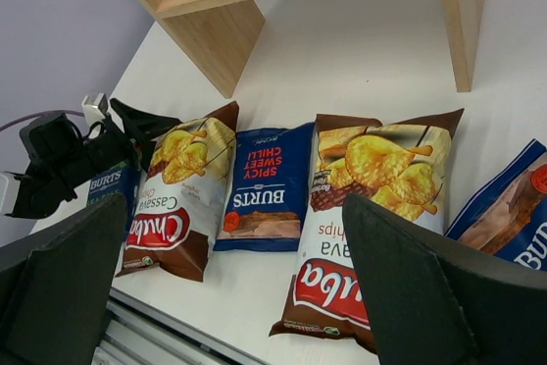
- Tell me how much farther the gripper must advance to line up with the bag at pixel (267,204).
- 19.6 cm.
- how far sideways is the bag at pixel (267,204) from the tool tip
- 4.3 cm to the right.
